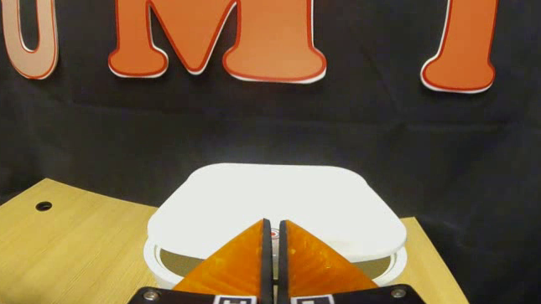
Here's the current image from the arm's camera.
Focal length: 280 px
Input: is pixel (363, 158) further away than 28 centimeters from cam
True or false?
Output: True.
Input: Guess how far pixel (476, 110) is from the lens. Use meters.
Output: 0.340 meters.
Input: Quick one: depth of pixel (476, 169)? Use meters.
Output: 0.405 meters.
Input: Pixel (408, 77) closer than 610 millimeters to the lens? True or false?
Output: True.
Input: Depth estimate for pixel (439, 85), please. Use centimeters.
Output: 32.5 centimeters.
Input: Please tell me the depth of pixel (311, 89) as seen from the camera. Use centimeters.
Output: 35.1 centimeters.
